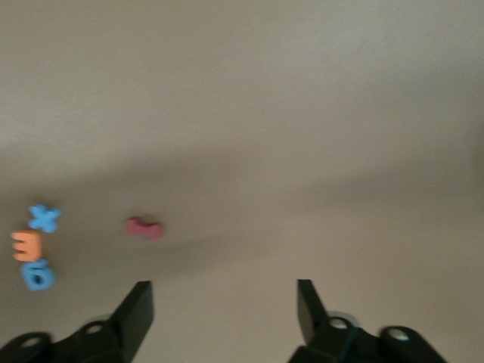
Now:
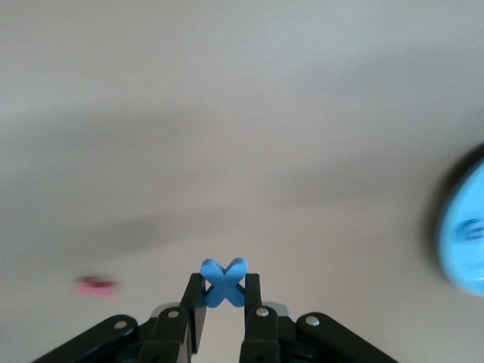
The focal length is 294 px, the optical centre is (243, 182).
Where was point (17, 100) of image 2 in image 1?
[69, 39]
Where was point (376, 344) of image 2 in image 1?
[455, 310]
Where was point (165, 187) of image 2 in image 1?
[205, 118]
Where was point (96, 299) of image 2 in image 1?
[143, 241]
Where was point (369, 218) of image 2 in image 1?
[432, 149]
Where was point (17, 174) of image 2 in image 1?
[71, 111]
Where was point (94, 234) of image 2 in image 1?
[139, 171]
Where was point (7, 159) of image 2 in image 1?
[62, 98]
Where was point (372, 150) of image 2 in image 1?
[429, 66]
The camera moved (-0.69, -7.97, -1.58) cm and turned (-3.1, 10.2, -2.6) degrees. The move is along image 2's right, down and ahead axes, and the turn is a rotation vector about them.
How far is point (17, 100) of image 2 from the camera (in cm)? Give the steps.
Same point in image 1: (69, 39)
Lens distortion: small
Corrected for the turn = (69, 39) rotated by (3.1, -10.2, 2.6) degrees = (-10, -13)
Disparity in y = -13 - 100 = -113 px
Pixels from centre = -13 - 182 = -195 px
Depth = (focal length · move down - pixels from centre · move ahead) / disparity = (294 · (-7.97) - (-195) · (-1.58)) / (-113) = (-2343.18 - 308.1) / (-113) = -2651.28 / (-113) = 23.5 cm
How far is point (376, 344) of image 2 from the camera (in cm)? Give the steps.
Same point in image 1: (455, 310)
Lens distortion: small
Corrected for the turn = (455, 310) rotated by (3.1, -10.2, 2.6) degrees = (376, 287)
Disparity in y = 287 - 344 = -57 px
Pixels from centre = 287 - 182 = 105 px
Depth = (focal length · move down - pixels from centre · move ahead) / disparity = (294 · (-7.97) - 105 · (-1.58)) / (-57) = (-2343.18 - (-165.9)) / (-57) = -2177.28 / (-57) = 38.2 cm
